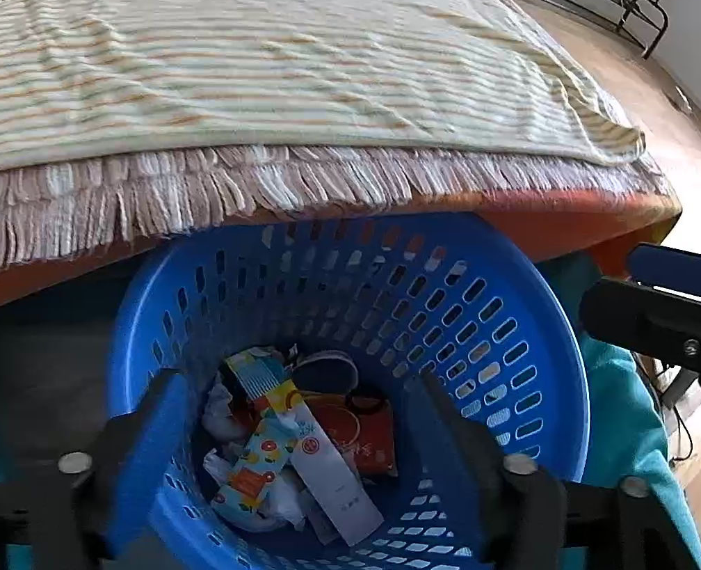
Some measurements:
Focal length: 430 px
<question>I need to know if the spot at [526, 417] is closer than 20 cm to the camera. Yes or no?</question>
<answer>no</answer>
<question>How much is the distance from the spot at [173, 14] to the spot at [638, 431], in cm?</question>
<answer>44.2 cm</answer>
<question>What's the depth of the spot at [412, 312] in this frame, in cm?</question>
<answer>34.4 cm</answer>
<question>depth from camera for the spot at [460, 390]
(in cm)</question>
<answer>33.3 cm</answer>
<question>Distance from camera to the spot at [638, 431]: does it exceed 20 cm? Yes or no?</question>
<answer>yes</answer>
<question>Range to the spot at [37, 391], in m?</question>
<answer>0.306 m</answer>
